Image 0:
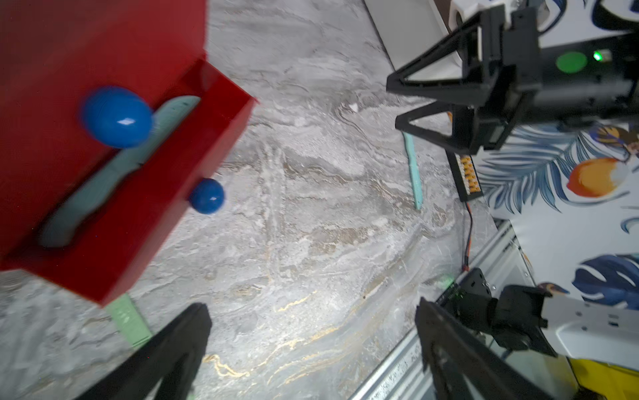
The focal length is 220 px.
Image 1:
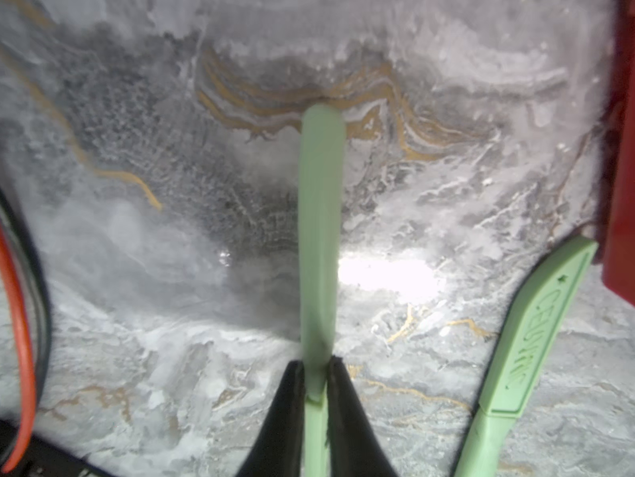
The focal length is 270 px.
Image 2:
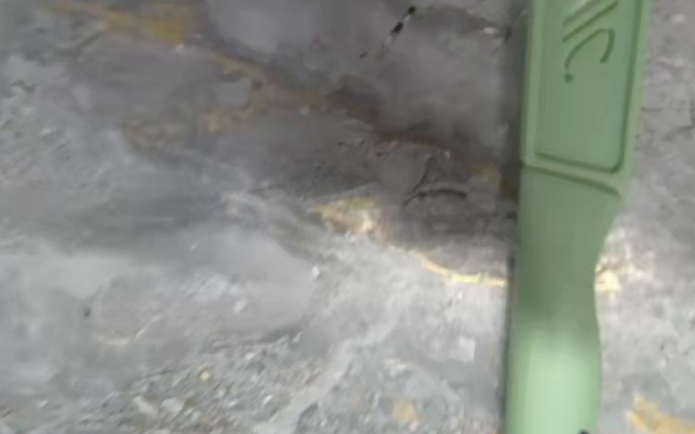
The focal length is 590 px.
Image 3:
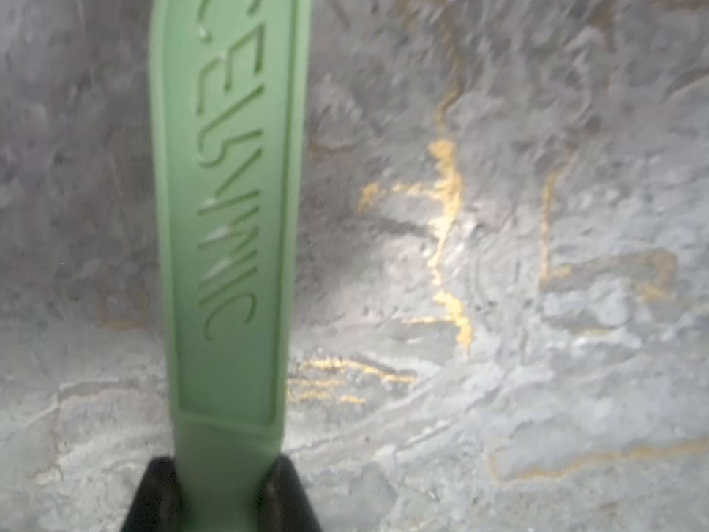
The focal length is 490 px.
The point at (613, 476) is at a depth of 15 cm.
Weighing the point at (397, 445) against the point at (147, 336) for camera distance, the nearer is the point at (147, 336).
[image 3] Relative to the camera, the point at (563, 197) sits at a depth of 11 cm.
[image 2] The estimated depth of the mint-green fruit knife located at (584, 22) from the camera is 10 cm.
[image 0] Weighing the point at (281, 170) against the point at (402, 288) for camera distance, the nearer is the point at (281, 170).
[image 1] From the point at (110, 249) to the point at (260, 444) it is 7 cm.
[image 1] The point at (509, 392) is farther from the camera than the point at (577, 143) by 4 cm.
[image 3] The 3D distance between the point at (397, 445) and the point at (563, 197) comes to 7 cm.
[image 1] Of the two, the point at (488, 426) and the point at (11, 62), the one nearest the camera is the point at (11, 62).
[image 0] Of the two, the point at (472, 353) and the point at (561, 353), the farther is the point at (561, 353).
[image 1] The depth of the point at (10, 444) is 11 cm.
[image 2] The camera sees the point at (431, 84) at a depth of 11 cm.
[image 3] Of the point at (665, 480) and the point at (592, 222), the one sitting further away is the point at (665, 480).
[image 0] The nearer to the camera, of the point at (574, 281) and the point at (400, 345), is the point at (400, 345).
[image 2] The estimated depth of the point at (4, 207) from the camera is 13 cm.
